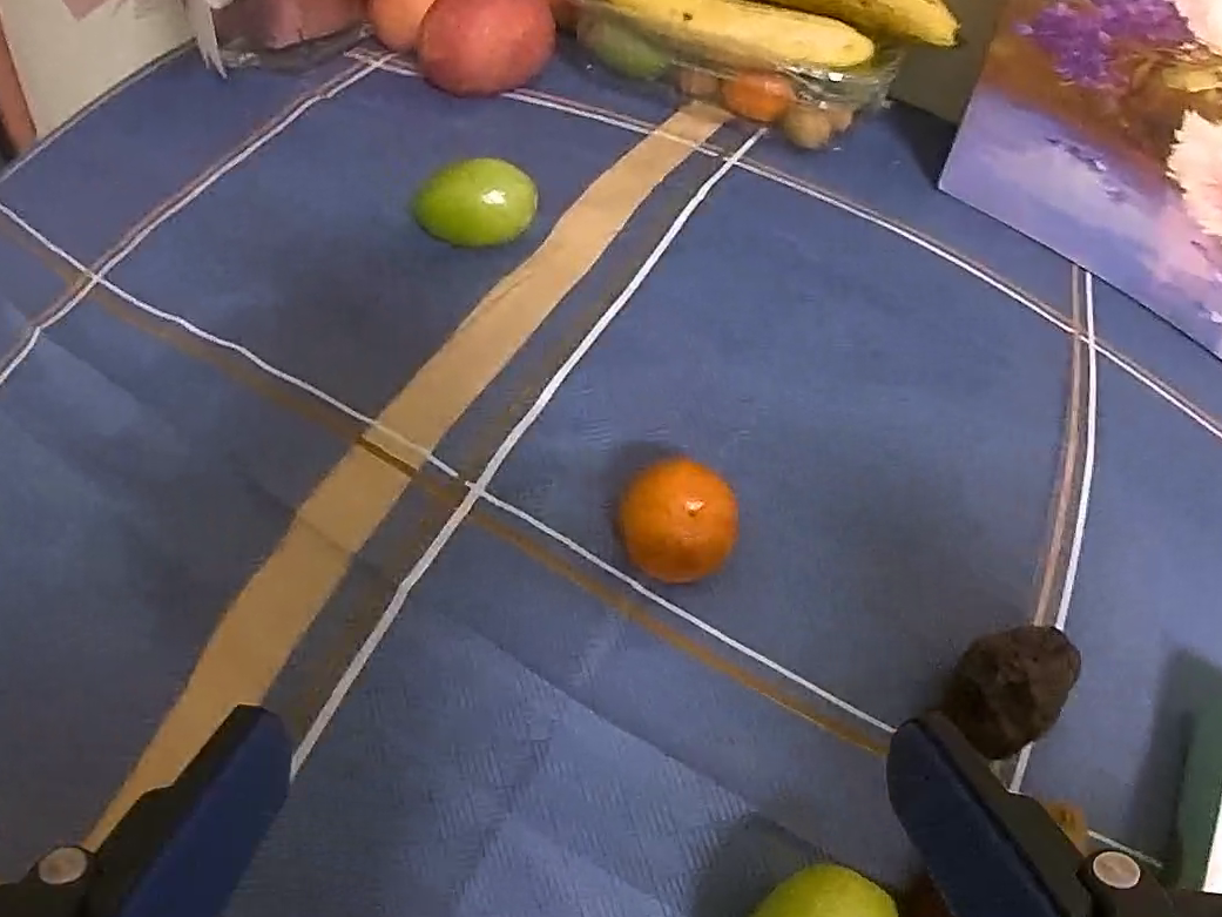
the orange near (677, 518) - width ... 3 centimetres
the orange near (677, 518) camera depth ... 20 centimetres
